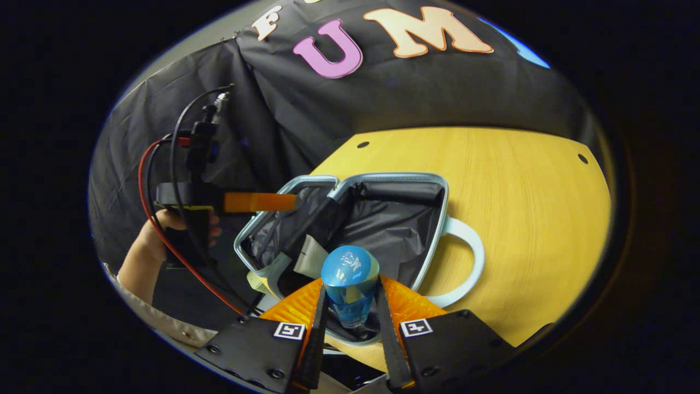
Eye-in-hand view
What's the depth of the open suitcase at column 383, row 219 in this frame?

34.2 cm

Estimate the real-world distance between the open suitcase at column 383, row 219 and the blue skin care bottle at column 350, row 285.

25.2 cm

Is the spot at pixel column 478, row 181 nearer to the point the photo was taken from than the blue skin care bottle at column 350, row 285? Write 1 for yes and 0 for no.

0

From where the camera is, is the spot at pixel column 299, row 247 the more distant one compared to the spot at pixel column 353, row 310? Write 1 for yes and 0 for no.

1

Q: distance between the spot at pixel column 308, row 128 and the spot at pixel column 301, row 268?

77.1 cm

Camera distance of the spot at pixel column 301, row 268?

25.1 cm

How much distance lies between the spot at pixel column 478, row 181 and the spot at pixel column 299, row 247, point to point?

37.0 cm

